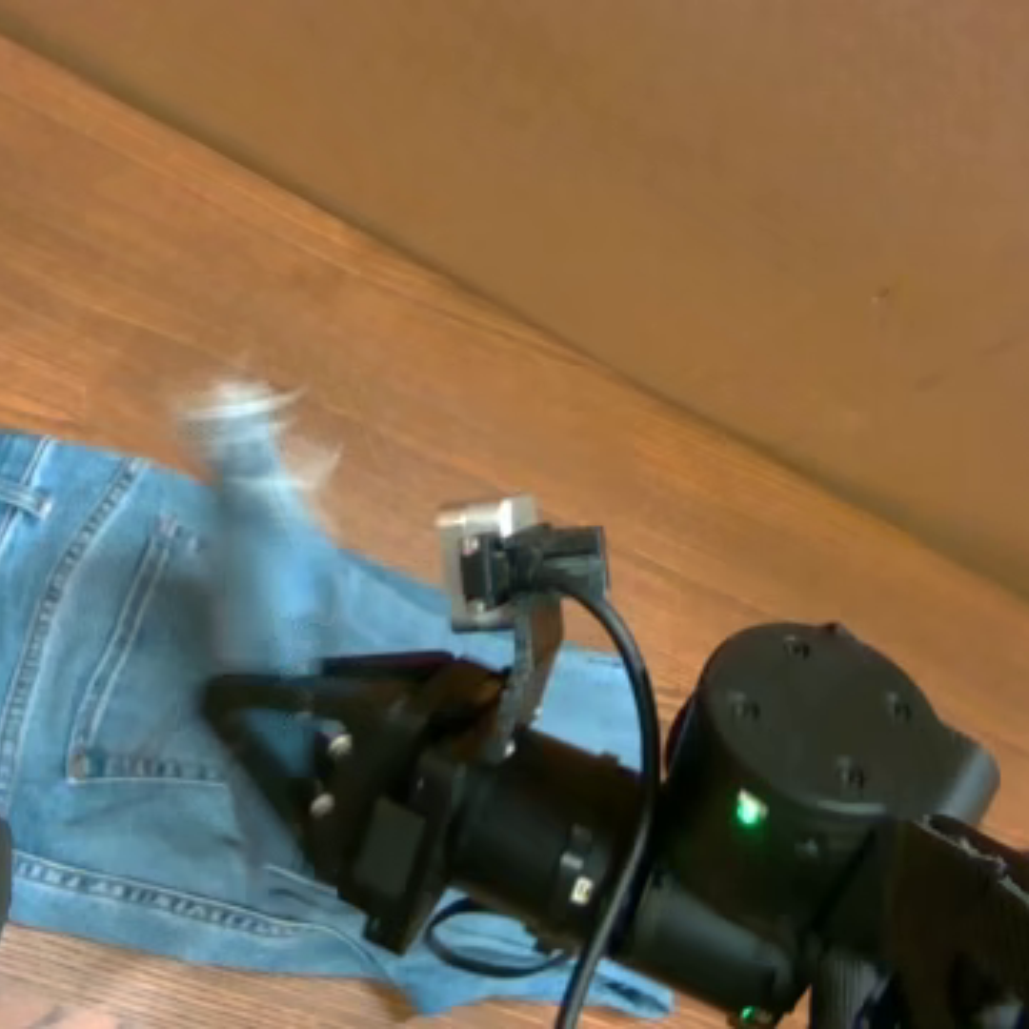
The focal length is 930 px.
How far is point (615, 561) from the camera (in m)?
0.692
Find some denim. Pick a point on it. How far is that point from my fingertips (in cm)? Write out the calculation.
Where the fingertips would meet: at (445, 845), depth ≈ 9.5 cm
Denim: at (4, 658), depth ≈ 46.1 cm
Ahead = object depth - fingertip depth = 46.1 - 9.5 = 36.6 cm
Right of the fingertips ≈ -22.4 cm
Down from the fingertips ≈ 3.7 cm
Straight-line distance = √(ahead² + right² + down²) = √(36.6² + (-22.4)² + 3.7²) = 43.1 cm
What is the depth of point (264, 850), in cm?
47.9
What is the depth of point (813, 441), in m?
0.798
